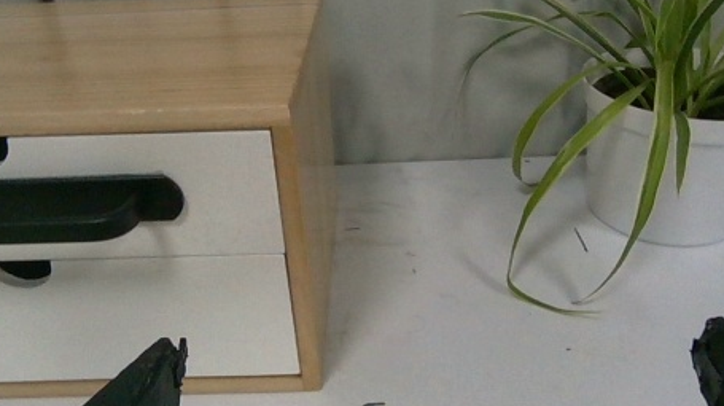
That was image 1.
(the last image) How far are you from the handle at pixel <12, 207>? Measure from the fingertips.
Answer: Measured from the fingertips, the handle at pixel <12, 207> is 30.5 centimetres away.
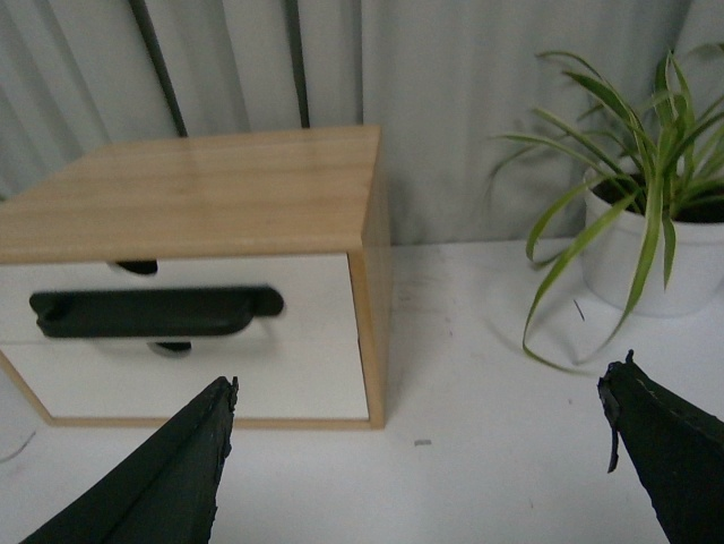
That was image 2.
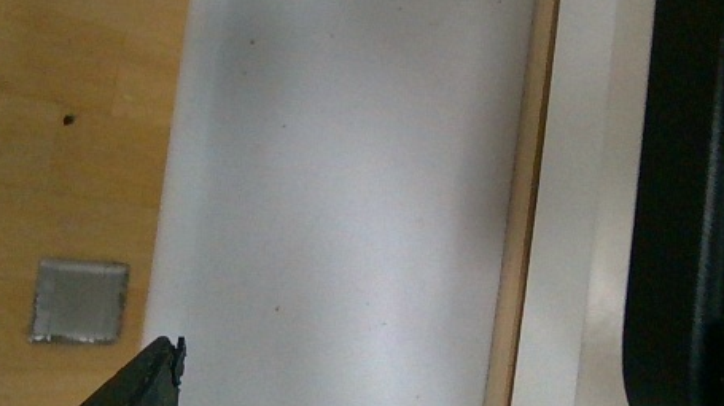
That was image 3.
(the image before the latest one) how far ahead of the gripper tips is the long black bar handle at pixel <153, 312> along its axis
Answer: Depth-wise, along the approach, the long black bar handle at pixel <153, 312> lies in front of the fingers by 19.7 centimetres.
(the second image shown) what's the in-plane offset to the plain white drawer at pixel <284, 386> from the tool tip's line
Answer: For the TCP to aim directly at the plain white drawer at pixel <284, 386>, the required in-plane correction is 7.9 centimetres left and 21.8 centimetres down.
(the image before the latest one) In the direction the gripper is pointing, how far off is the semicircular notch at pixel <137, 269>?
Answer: Looking down the gripper's axis, the fingertips are behind the semicircular notch at pixel <137, 269> by 22.1 centimetres.
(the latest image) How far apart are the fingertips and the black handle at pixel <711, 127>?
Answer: The distance from the fingertips to the black handle at pixel <711, 127> is 5.6 centimetres.
